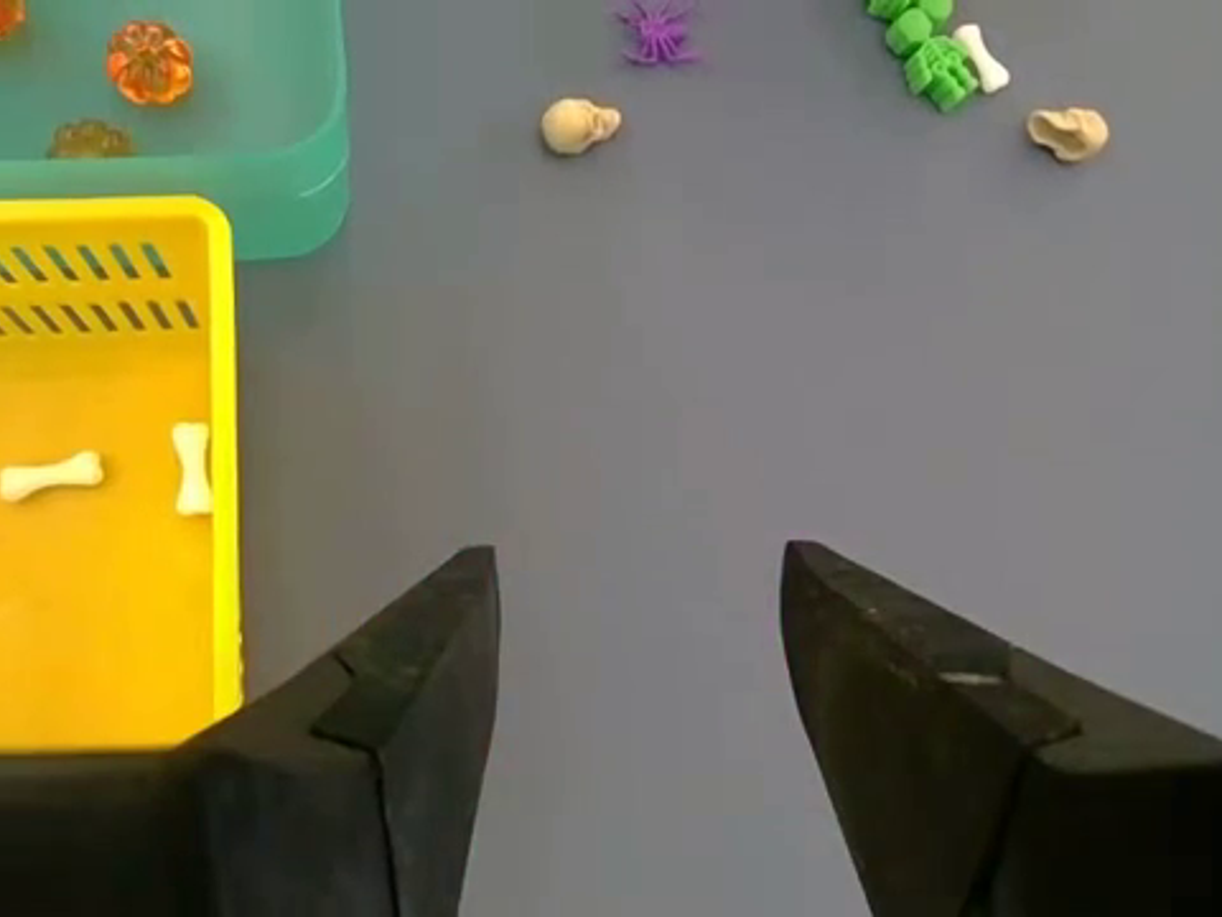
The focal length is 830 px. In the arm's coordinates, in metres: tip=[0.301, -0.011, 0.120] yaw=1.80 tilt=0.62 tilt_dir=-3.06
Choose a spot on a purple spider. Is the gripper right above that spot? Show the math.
Purple spider: at (665, 42)
Where the gripper would land: (547, 635)
Gap right in the picture ~ 0.036 m
Gap up in the picture ~ 0.187 m
Picture right, in the arm's axes = (cos(yaw), sin(yaw)) = (cos(1.80), sin(1.80)) = (-0.227, 0.974)
Picture up, in the arm's axes = (-sin(yaw), cos(yaw)) = (-0.974, -0.227)
Move = gap right * picture right + gap up * picture up = 0.036 * (-0.227, 0.974) + 0.187 * (-0.974, -0.227) = (-0.190, -0.007) m
Goal = tip + move = (0.301, -0.011) + (-0.190, -0.007) = (0.111, -0.018) m
Length of the move = sqrt((-0.190)**2 + (-0.007)**2) = 0.190 m
Lined up (within 0.02 m)? 0.190 >= 0.02, so no
